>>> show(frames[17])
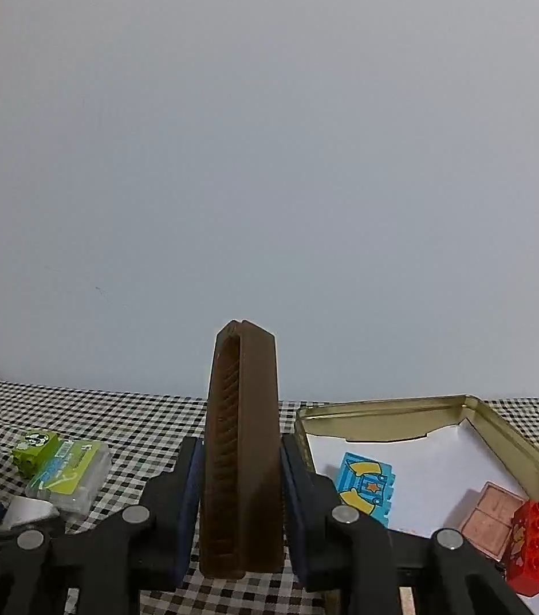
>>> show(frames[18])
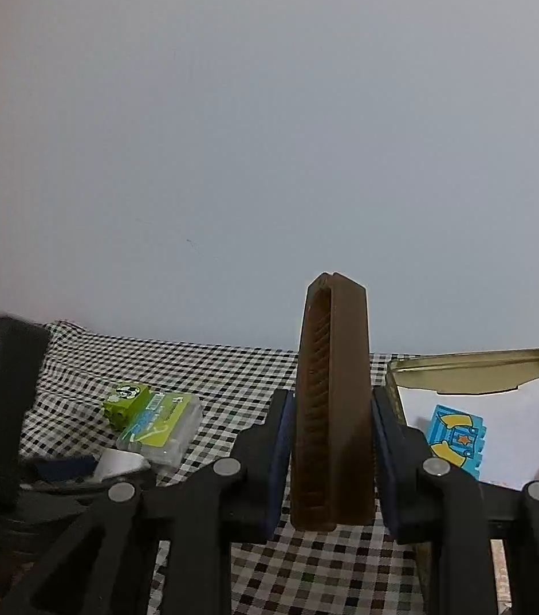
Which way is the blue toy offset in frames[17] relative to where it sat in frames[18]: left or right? Left
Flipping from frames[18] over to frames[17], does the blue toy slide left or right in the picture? Left
